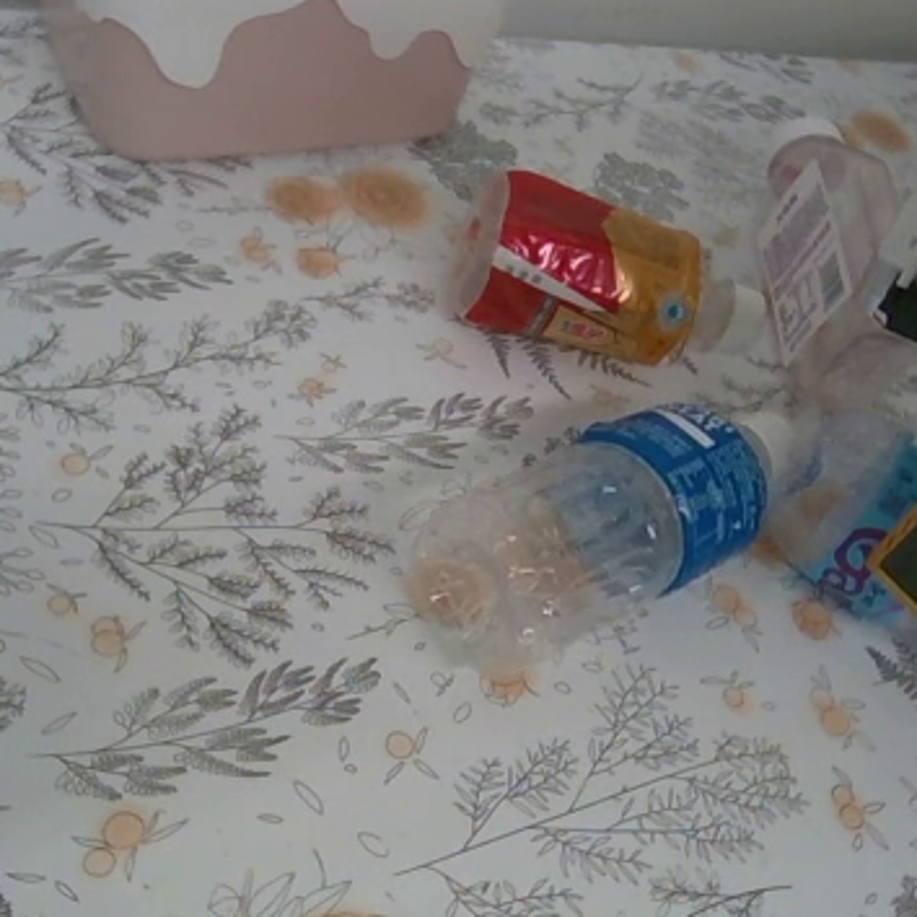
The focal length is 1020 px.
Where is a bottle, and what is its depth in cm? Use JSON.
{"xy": [553, 553], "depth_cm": 34.8}
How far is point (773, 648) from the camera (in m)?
0.400
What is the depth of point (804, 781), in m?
0.372
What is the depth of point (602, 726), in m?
0.361
